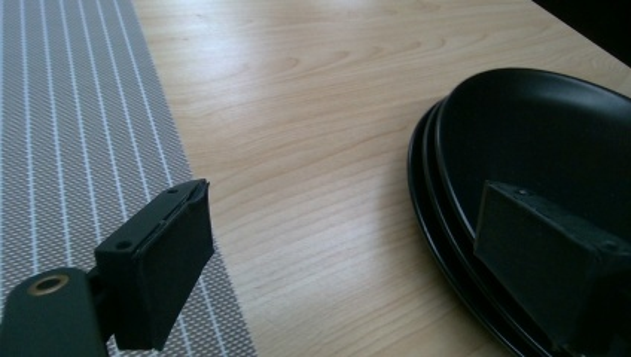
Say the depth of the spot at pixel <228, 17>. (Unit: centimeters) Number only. 28.5
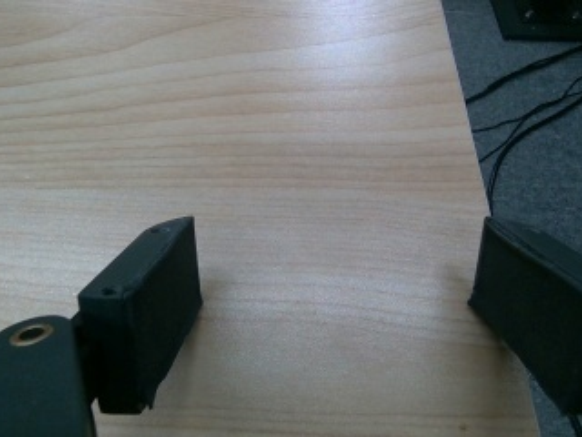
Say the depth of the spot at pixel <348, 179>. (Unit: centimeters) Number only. 12.3
